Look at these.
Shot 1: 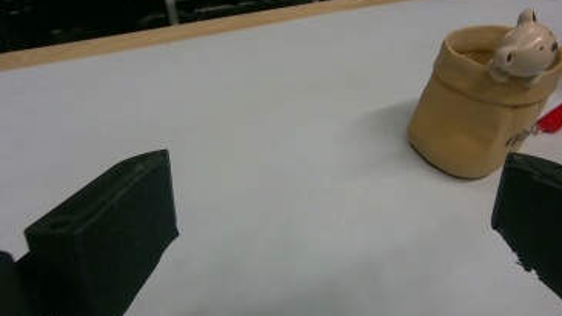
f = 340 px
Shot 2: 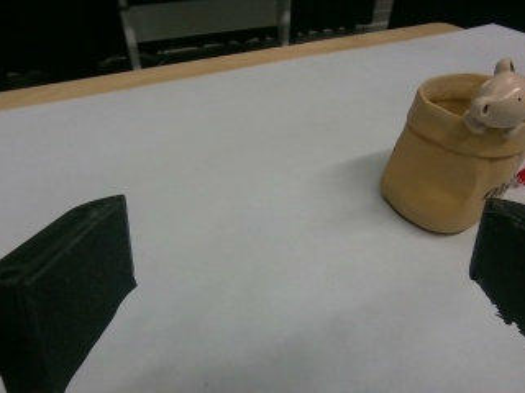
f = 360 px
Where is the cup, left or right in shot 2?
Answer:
right
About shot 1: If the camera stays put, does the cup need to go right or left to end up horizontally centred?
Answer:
left
